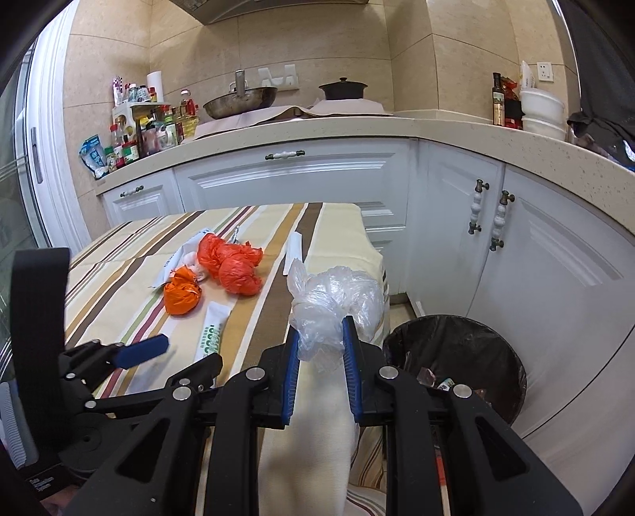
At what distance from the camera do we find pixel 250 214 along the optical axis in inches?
18.25

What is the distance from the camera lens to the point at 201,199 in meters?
0.73

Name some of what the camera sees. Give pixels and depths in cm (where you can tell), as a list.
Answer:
- crumpled clear plastic bag (337, 298)
- black-lined trash bin (457, 349): 40.7 cm

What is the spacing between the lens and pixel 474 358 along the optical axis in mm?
381

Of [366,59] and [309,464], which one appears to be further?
[366,59]

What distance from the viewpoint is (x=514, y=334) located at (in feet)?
1.09

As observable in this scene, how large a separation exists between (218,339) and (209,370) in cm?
6.2

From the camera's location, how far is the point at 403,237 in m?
0.85

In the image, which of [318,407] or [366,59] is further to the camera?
[366,59]

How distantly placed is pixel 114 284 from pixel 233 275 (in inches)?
10.12

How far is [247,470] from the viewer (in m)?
0.04

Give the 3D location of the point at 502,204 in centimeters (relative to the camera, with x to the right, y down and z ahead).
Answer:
(31.0, -10.8, 32.2)

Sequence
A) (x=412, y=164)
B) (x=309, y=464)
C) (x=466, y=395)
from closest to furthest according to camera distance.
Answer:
1. (x=466, y=395)
2. (x=309, y=464)
3. (x=412, y=164)

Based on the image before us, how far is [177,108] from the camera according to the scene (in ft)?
2.92

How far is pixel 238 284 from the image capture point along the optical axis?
0.23 meters

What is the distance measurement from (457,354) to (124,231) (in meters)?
0.87

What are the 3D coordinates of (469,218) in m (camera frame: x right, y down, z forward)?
(0.332, -0.109, 0.465)

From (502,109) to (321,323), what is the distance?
932mm
